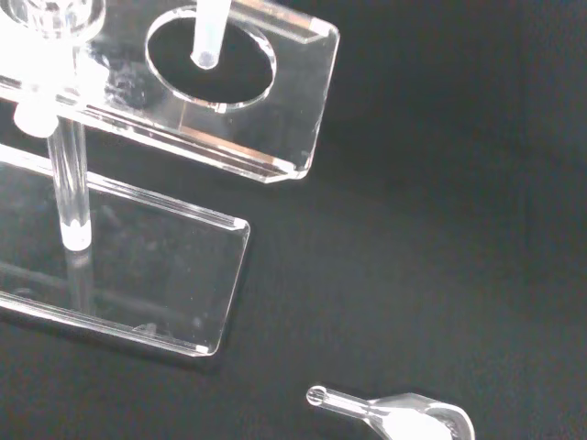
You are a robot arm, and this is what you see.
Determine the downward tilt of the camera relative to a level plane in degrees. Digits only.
57
